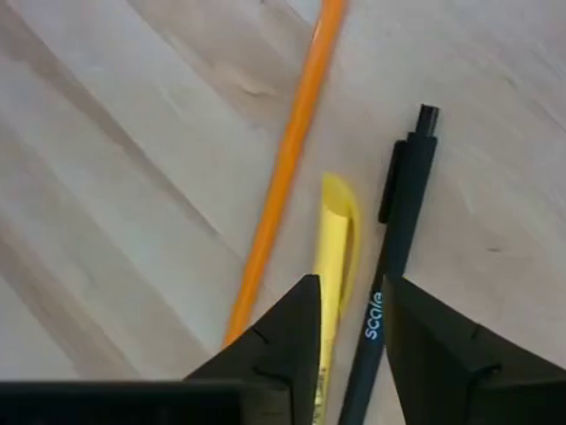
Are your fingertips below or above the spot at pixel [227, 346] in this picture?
The fingertips appear above the spot at pixel [227, 346] in the picture.

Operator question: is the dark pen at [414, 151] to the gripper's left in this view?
No

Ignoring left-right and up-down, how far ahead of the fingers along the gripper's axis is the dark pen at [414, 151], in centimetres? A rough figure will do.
In the pointing direction, the distance still to close between the jaws and the dark pen at [414, 151] is 4 cm.

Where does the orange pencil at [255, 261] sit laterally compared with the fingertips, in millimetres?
Measured sideways from the fingers, the position of the orange pencil at [255, 261] is 36 mm to the left.

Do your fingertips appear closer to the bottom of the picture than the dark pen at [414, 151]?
Yes.

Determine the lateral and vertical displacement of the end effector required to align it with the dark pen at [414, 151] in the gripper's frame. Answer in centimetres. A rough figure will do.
The alignment correction needed for the dark pen at [414, 151] in the gripper's frame is 2 cm to the right and 3 cm up.

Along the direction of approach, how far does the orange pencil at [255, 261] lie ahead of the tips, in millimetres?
The axial distance from the jaws to the orange pencil at [255, 261] is 54 mm.

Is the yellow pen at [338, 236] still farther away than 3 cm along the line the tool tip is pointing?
Yes

